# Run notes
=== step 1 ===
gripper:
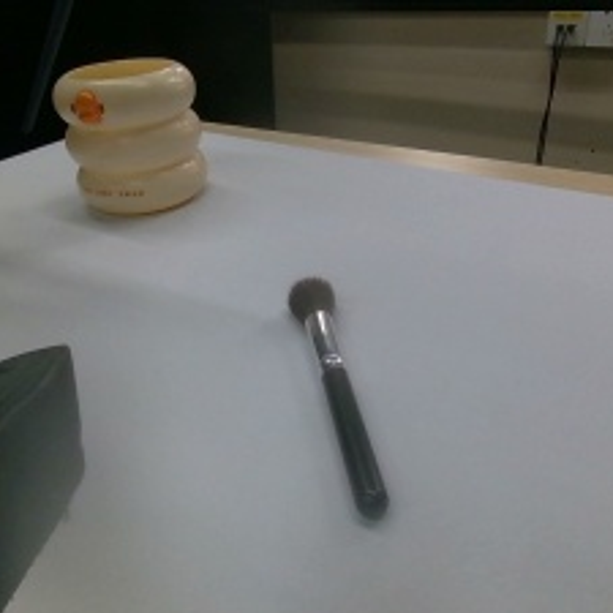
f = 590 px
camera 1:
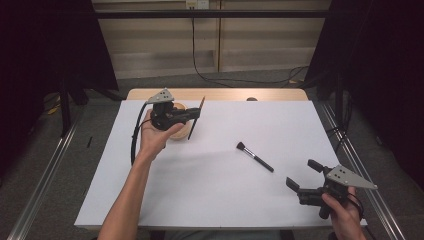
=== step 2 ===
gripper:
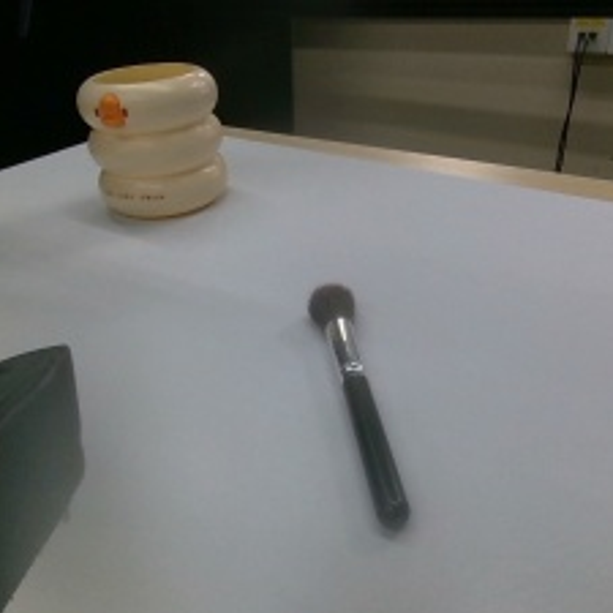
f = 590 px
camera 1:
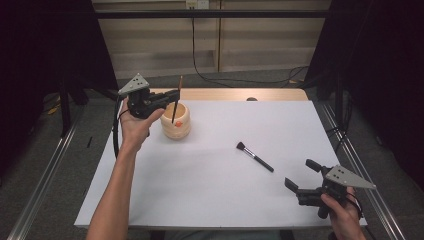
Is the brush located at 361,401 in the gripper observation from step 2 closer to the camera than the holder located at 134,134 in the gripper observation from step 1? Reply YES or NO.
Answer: YES
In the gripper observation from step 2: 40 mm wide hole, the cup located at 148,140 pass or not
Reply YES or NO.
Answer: NO
